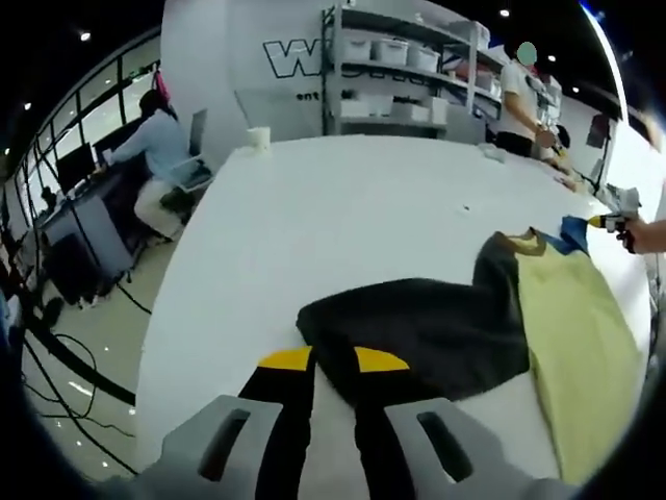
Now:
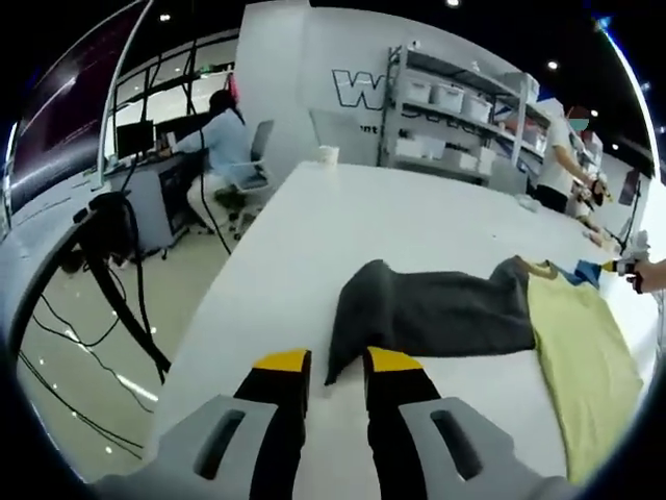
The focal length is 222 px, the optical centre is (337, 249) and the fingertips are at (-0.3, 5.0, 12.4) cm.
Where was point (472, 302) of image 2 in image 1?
[460, 326]
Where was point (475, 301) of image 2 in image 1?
[462, 323]
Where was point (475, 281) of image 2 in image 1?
[456, 295]
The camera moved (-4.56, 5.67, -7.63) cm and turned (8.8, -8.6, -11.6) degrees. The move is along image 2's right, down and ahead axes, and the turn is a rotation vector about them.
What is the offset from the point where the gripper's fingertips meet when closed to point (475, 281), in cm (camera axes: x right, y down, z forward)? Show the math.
Same point in image 1: (456, 295)
Lens distortion: large, but it mostly cancels out here
Corrected for the turn = (456, 295) rotated by (-8.8, 8.6, 11.6) degrees = (494, 370)
Shift in y = 370 − 281 = 89 px
Pixels from centre = 370 − 249 = 121 px
Depth = (focal length × move down − pixels from centre × move ahead) / shift = (222 × 5.67 − 121 × (-7.63)) / 89 = (1258.74 − (-923.23)) / 89 = 2181.97 / 89 = 24.5 cm
Right of the camera ≈ 17.8 cm
Down from the camera ≈ 4.2 cm
Offset = (right, down, depth) − fingertips = (17.8, 4.2, 24.5) − (-0.3, 5.0, 12.4) = (18.1, -0.8, 12.1) cm
Is that point where the fingertips would close? no
